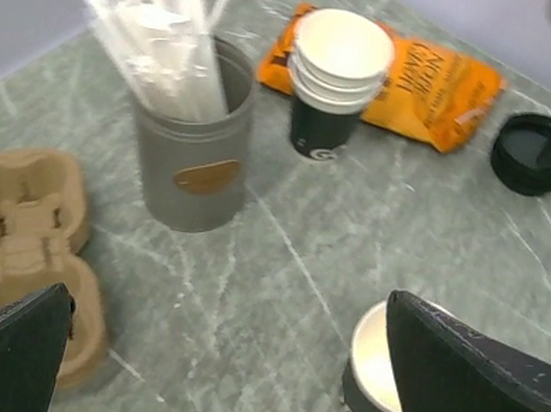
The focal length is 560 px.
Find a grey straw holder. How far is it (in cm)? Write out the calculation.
Position in the image: (190, 162)
Edge pixels: (137, 144), (250, 129)
Apparent size = √((250 − 137)² + (144 − 129)²) = 114 px
Physical size ≈ 9.5 cm
Depth = focal length × physical size / apparent size = 560 × 9.5 / 114 = 46.7 cm
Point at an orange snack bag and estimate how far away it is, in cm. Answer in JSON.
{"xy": [436, 96], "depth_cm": 64.1}
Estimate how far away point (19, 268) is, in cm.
44.1
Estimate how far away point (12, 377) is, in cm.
11.4
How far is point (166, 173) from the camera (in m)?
0.474
